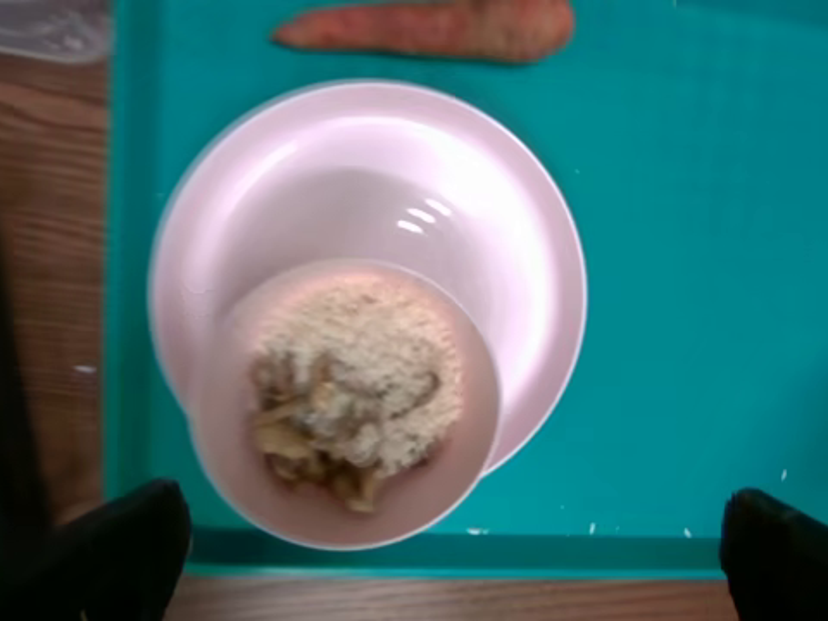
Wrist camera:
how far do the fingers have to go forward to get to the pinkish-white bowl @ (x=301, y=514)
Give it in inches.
roughly 4.0 inches

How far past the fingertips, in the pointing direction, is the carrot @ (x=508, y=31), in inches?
roughly 7.2 inches

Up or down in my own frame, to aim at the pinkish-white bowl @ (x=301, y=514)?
down

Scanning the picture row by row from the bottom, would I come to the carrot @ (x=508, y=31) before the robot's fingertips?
no

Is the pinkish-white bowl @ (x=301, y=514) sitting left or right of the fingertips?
left

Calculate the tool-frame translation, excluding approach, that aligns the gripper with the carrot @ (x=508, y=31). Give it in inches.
right 0.8 inches / up 2.9 inches

